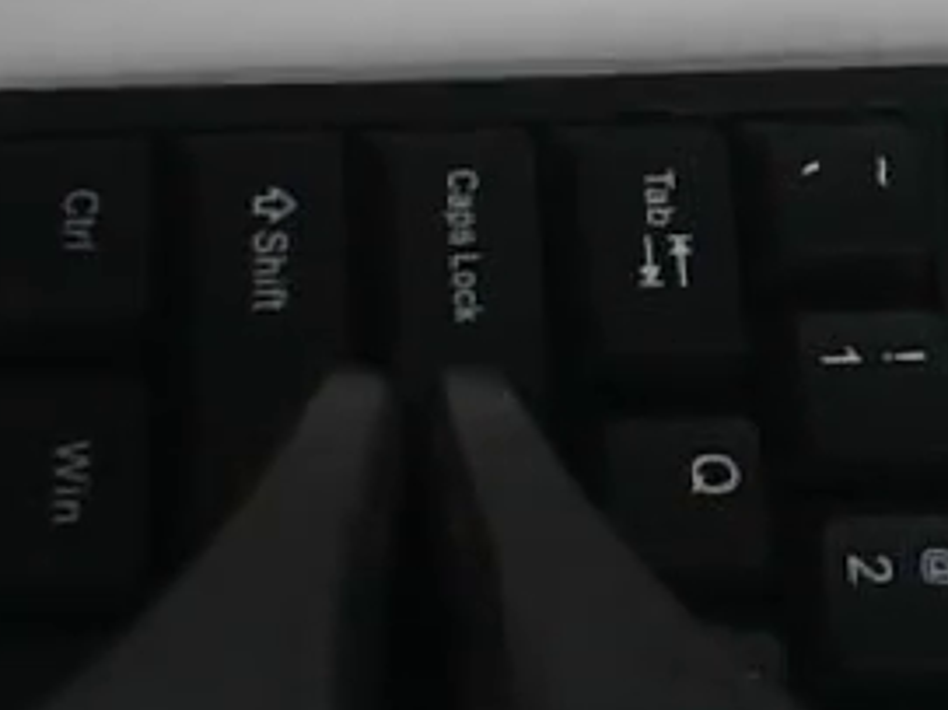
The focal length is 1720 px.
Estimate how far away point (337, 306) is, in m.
0.164
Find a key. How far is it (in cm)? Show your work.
Position in the image: (61, 211)
Edge pixels: (61, 141), (61, 351)
Size in pixels = 351 - 141 = 210 px
Physical size ≈ 2.1 cm
Depth = focal length × physical size / size in pixels = 1720 × 2.1 / 210 = 17.2 cm
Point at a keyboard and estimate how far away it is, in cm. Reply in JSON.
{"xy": [886, 348], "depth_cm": 16.3}
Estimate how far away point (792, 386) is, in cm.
16.2
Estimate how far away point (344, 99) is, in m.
0.177
